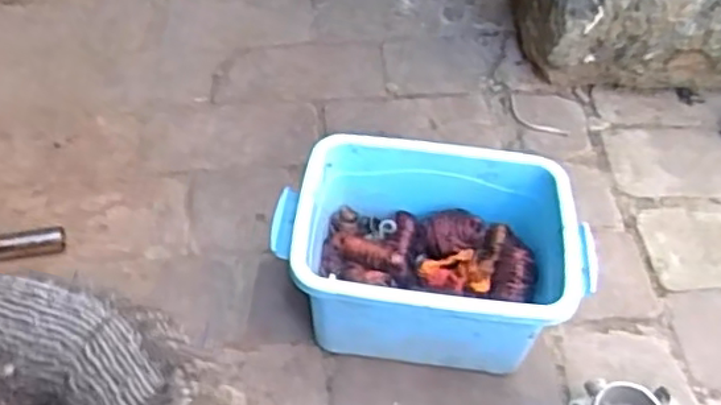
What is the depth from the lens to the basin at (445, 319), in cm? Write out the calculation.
Edges: (268, 248), (595, 248)
Real span across the line of sight: about 33.1 cm
Span in pixels = 595 - 268 = 327 px
Focal length: about 740 px
Depth = focal length * real span / span in pixels = 740 * 33.1 / 327 = 74.9 cm
